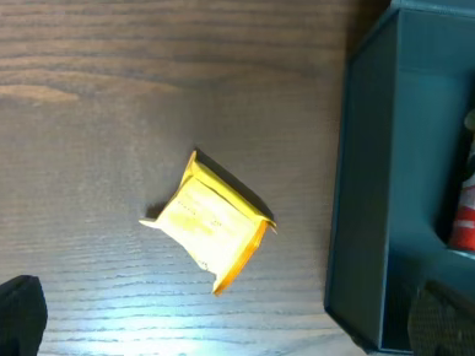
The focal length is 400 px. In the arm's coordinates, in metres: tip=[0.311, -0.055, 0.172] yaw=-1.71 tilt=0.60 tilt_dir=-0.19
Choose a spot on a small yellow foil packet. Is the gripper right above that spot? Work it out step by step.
Small yellow foil packet: at (210, 219)
Spot straight below the gripper: (214, 248)
Error right in the image: about -0.003 m
Error up in the image: about 0.019 m
Image right, in the arm's axes = (cos(yaw), sin(yaw)) = (cos(-1.71), sin(-1.71)) = (-0.139, -0.990)
Image up, in the arm's axes = (-sin(yaw), cos(yaw)) = (0.990, -0.139)
Move = error right * image right + error up * image up = -0.003 * (-0.139, -0.990) + 0.019 * (0.990, -0.139) = (0.019, 0.000) m
Goal = tip + move = (0.311, -0.055) + (0.019, 0.000) = (0.330, -0.055) m
Length of the move = sqrt(0.019^2 + 0.000^2) = 0.019 m
Lined up (within 0.02 m)? 0.019 < 0.02, so yes
